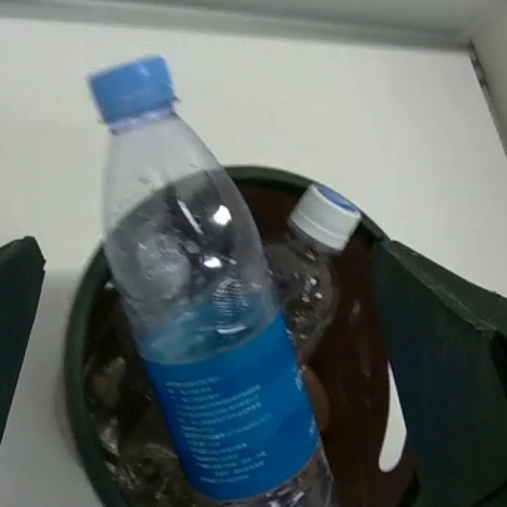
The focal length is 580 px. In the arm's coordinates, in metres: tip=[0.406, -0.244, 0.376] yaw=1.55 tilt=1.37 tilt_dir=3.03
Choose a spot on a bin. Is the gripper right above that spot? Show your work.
Bin: pixel (79, 348)
Spot straight below the gripper: (42, 409)
Offset right in the image ≈ -0.010 m, ignoring height (the point only appears right of the landing spot because of the viewpoint)
Offset up in the image ≈ 0.002 m
Image right, in the arm's axes = (cos(yaw), sin(yaw)) = (cos(1.55), sin(1.55)) = (0.021, 1.000)
Image up, in the arm's axes = (-sin(yaw), cos(yaw)) = (-1.000, 0.021)
Move = offset right × image right + offset up × image up = -0.010 × (0.021, 1.000) + 0.002 × (-1.000, 0.021) = (-0.002, -0.010) m
Target = tip + move = (0.406, -0.244) + (-0.002, -0.010) = (0.404, -0.254) m
Length of the move = √((-0.002)² + (-0.010)²) = 0.010 m
Lined up (within 0.02 m)? 0.010 < 0.02, so yes
